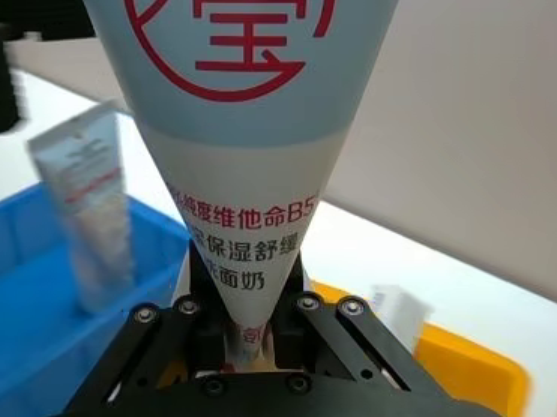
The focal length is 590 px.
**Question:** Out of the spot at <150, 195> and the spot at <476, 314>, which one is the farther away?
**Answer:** the spot at <150, 195>

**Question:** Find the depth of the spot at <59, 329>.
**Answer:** 46.2 centimetres

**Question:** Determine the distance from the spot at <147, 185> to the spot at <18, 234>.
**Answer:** 17.7 centimetres

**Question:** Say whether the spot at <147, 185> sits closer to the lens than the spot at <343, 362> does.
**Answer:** no

